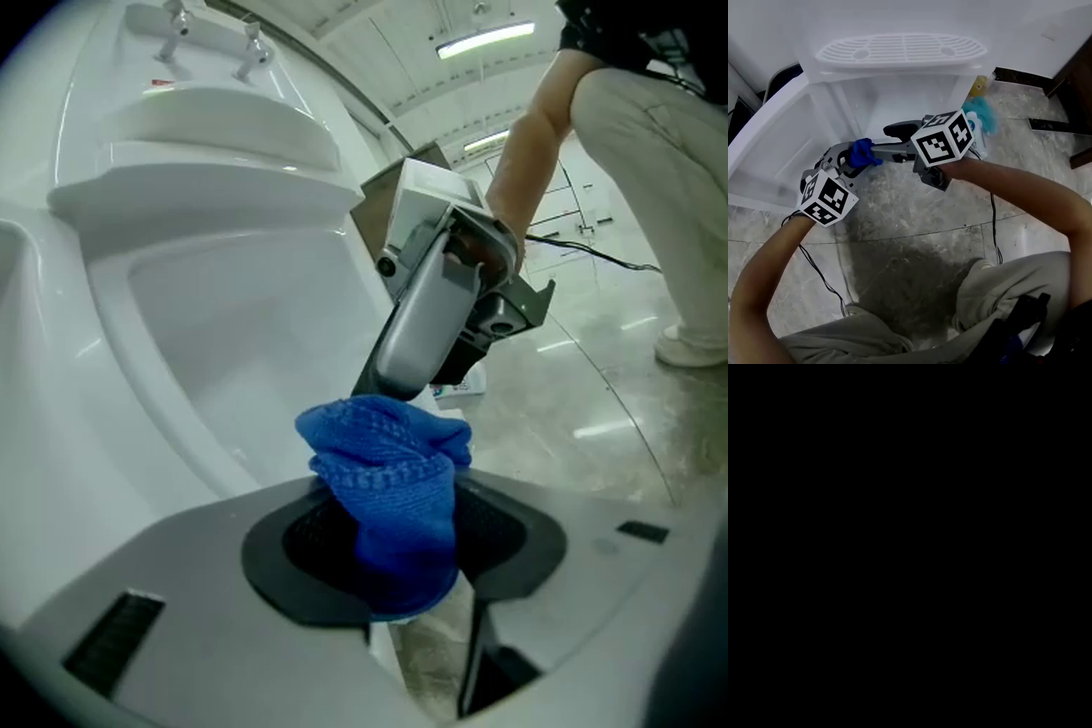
Could you estimate how far point x=329, y=442 is from the camera?
(A) 8 cm
(B) 3 cm
(C) 2 cm
(D) 5 cm
(A)
Which has the larger depth value, point x=427, y=203 or point x=559, y=414?
(A) point x=427, y=203
(B) point x=559, y=414
(B)
I'm wondering how far point x=554, y=375 is from point x=401, y=258.
(A) 19 cm
(B) 38 cm
(B)
is point x=401, y=258 further away than 10 cm from cam
(A) Yes
(B) No
(A)
Give an estimate of the distance between point x=329, y=442 and point x=296, y=398.
(A) 76 cm
(B) 28 cm
(C) 123 cm
(D) 46 cm
(B)
